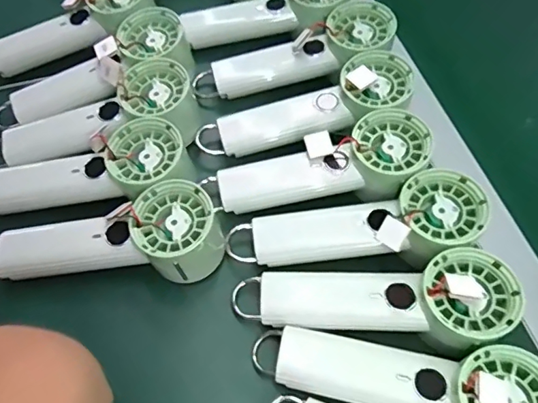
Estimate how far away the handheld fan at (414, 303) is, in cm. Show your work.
Edges: (237, 316), (519, 281)
True size ≈ 21.2 cm
Apparent size = √((519 - 237)² + (316 - 281)²) = 284 px
Focal length ≈ 490 px
Distance from the camera = focal length × true size / apparent size = 490 × 21.2 / 284 = 36.6 cm
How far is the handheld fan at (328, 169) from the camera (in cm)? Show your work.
Edges: (225, 211), (431, 133)
True size ≈ 18.9 cm
Apparent size = √((431 - 225)² + (211 - 133)²) = 220 px
Distance from the camera = focal length × true size / apparent size = 490 × 18.9 / 220 = 42.1 cm
